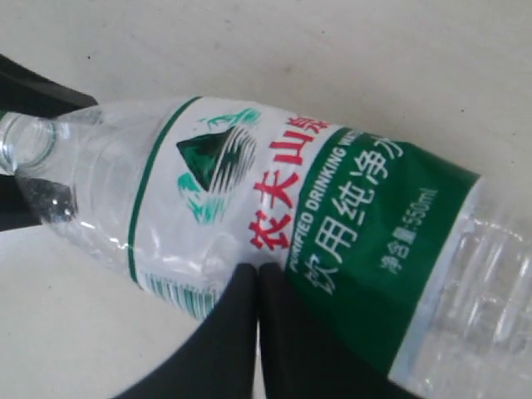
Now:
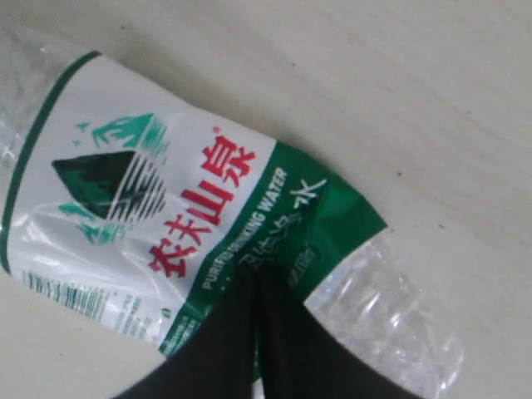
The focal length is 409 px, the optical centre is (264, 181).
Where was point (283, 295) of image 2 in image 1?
on the gripper
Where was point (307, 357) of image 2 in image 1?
on the gripper
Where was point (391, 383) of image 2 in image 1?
on the gripper
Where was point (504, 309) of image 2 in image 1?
out of view
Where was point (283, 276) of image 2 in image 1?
on the gripper
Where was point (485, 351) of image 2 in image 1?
out of view
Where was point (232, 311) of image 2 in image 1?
on the gripper
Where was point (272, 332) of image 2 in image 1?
on the gripper
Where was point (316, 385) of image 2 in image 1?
on the gripper
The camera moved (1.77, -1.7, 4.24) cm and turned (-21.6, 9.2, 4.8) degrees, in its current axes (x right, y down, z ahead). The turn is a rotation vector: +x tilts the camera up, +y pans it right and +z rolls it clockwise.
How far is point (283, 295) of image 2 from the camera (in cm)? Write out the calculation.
Match in image 1: it moves with the camera, so can't triangulate
Depth ~ 9.5 cm
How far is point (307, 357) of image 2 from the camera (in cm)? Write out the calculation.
Match in image 1: it moves with the camera, so can't triangulate
Depth ~ 7.1 cm
